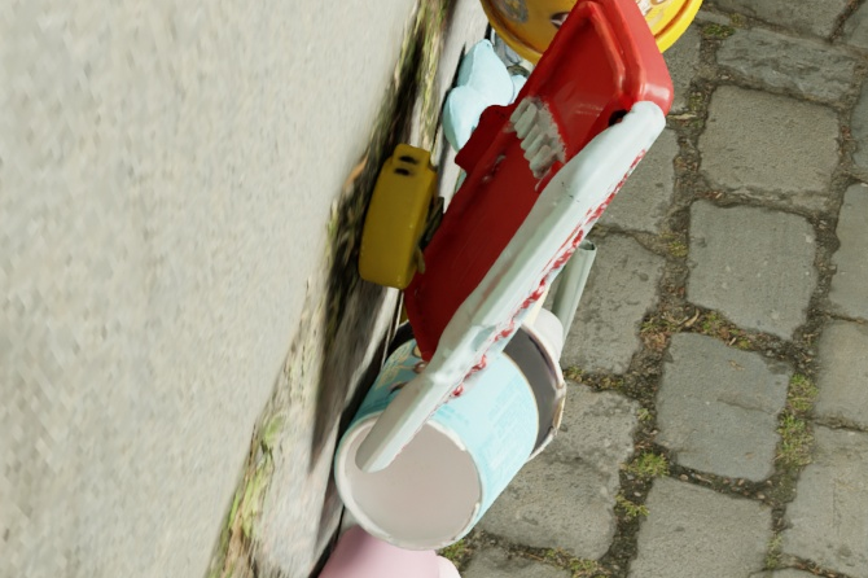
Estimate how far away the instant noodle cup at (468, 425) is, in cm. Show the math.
Opposite edges: (548, 309), (360, 527)
Physical size: about 15.3 cm
Apparent size = sqrt((548 - 360)^2 + (527 - 309)^2) = 288 px
Focal length: about 1190 px
Distance = focal length * physical size / apparent size = 1190 * 15.3 / 288 = 63.2 cm
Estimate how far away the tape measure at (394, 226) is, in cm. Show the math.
Opposite edges: (424, 149), (379, 285)
Physical size: about 6.2 cm
Apparent size = sqrt((424 - 379)^2 + (285 - 149)^2) = 143 px
Distance = focal length * physical size / apparent size = 1190 * 6.2 / 143 = 51.6 cm
